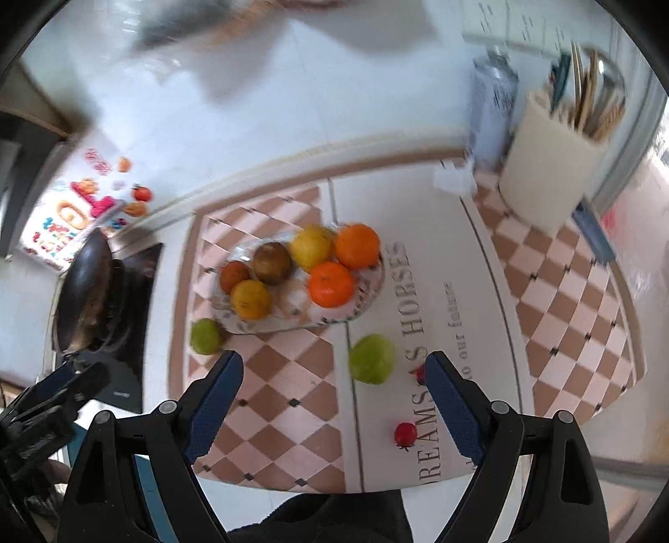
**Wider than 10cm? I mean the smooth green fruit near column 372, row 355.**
Nope.

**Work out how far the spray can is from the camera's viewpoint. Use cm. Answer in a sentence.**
It's about 25.4cm away.

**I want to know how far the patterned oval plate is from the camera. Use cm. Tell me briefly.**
Looks like 37.3cm.

